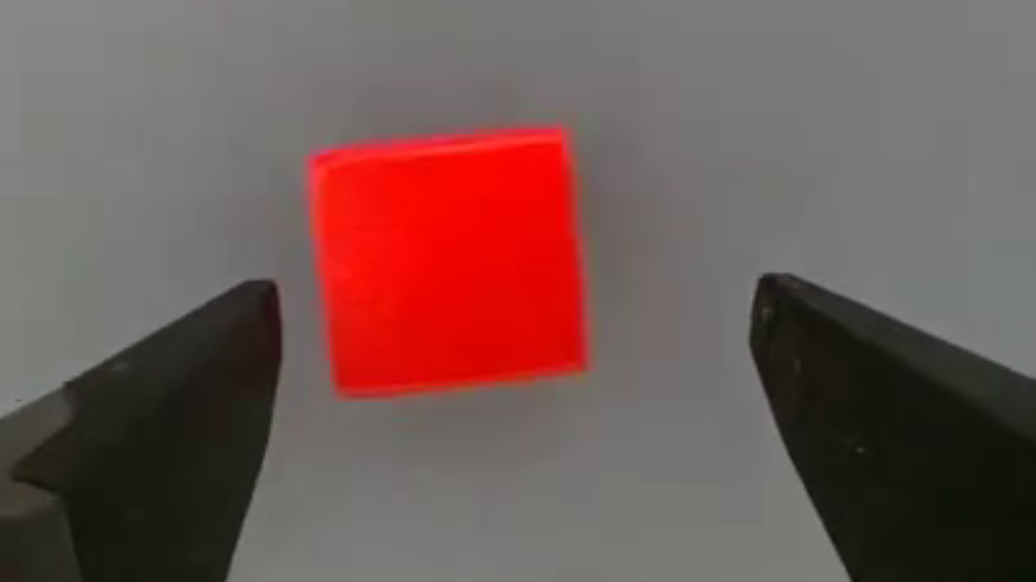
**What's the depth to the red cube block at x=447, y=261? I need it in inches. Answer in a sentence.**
Along the camera's viewing axis, the red cube block at x=447, y=261 is 4.0 in out.

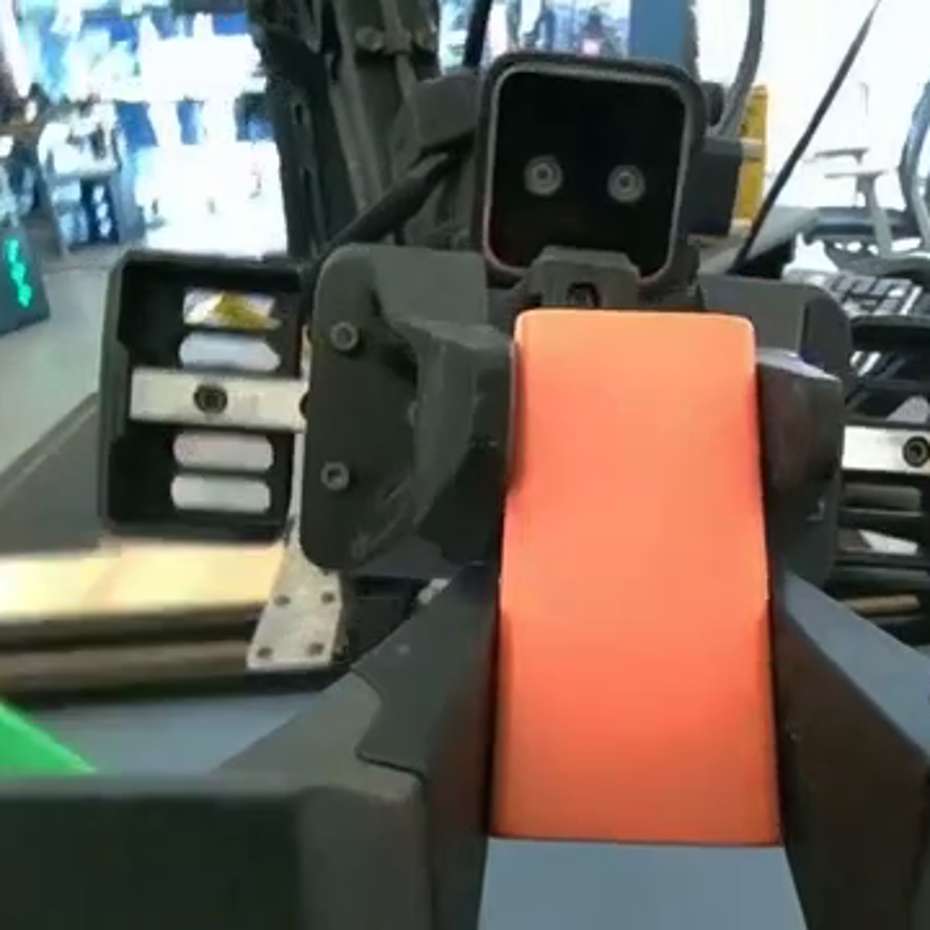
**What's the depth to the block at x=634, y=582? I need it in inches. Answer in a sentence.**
Along the camera's viewing axis, the block at x=634, y=582 is 3.6 in out.

